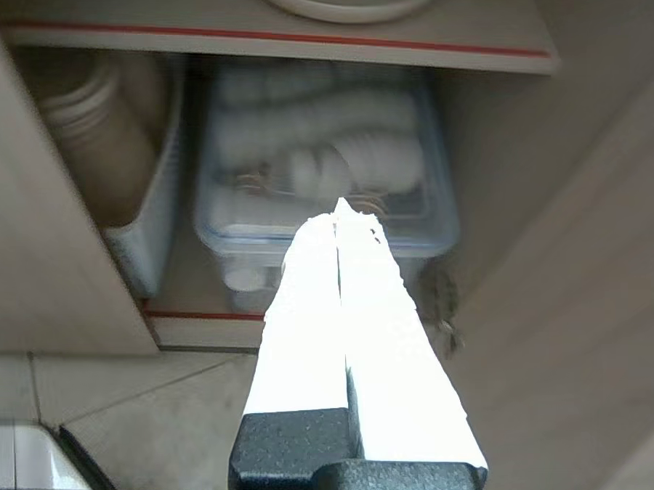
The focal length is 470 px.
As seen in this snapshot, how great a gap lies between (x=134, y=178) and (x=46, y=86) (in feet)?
0.495

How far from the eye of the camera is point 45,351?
662 mm

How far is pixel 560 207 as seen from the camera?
1.342 ft

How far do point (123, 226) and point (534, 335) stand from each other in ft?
1.471

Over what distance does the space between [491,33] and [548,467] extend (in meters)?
0.395

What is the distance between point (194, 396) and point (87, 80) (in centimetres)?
47.4

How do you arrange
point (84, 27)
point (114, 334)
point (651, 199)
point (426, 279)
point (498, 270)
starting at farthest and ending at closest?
point (426, 279)
point (114, 334)
point (498, 270)
point (84, 27)
point (651, 199)

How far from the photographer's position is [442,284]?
649 millimetres

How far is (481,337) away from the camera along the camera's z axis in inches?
21.68

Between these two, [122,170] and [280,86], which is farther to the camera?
[280,86]

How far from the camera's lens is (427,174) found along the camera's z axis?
0.614 m

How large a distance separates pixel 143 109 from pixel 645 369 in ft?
1.912

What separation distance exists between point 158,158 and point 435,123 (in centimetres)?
37.3

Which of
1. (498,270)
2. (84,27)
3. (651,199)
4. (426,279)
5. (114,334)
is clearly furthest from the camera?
(426,279)

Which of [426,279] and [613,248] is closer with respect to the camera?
[613,248]

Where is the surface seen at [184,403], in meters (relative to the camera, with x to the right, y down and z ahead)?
(-0.219, 0.243, 0.698)

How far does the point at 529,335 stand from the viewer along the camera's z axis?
0.457 metres

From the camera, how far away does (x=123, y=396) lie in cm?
69.0

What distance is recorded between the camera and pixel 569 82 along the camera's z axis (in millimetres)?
400

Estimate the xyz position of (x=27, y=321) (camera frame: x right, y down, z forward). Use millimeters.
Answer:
(-382, 98, 566)

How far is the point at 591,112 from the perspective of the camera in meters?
0.371

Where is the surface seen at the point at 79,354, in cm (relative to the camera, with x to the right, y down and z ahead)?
(-39.6, 17.5, 71.5)

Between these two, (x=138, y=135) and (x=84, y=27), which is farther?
(x=138, y=135)
